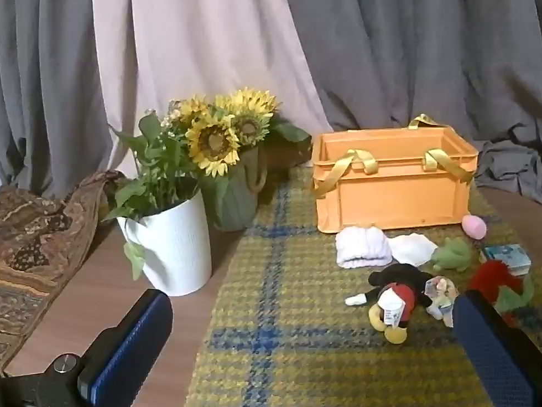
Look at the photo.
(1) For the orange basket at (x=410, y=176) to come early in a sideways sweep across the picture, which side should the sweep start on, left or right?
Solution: Right
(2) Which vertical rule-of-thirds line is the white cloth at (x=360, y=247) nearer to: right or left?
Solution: Right
